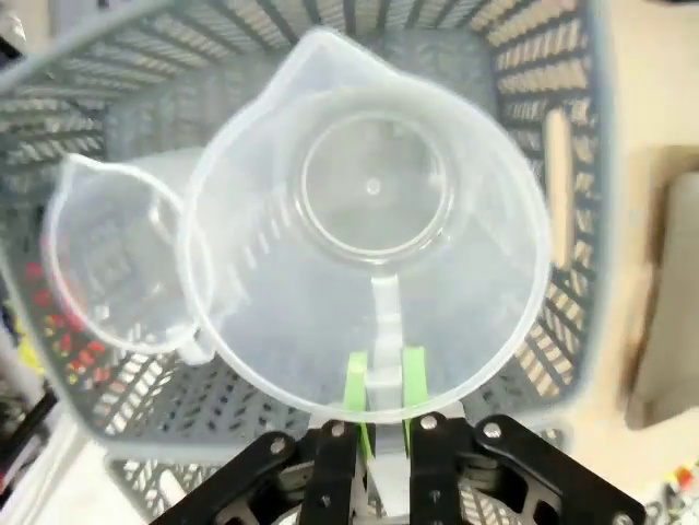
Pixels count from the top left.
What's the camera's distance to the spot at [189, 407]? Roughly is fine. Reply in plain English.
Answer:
The picture puts the spot at [189, 407] at a depth of 0.23 meters.
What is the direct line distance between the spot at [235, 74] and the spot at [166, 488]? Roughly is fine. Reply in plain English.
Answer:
Taking depth into account, the spot at [235, 74] and the spot at [166, 488] are 0.32 meters apart.
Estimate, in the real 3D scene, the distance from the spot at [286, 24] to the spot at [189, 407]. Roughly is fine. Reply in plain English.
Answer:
The segment joining the spot at [286, 24] and the spot at [189, 407] has a length of 0.24 meters.
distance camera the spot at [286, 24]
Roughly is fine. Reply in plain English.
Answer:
The picture puts the spot at [286, 24] at a depth of 0.18 meters.
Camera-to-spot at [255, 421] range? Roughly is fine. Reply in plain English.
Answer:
The spot at [255, 421] appears at a camera distance of 0.21 meters.
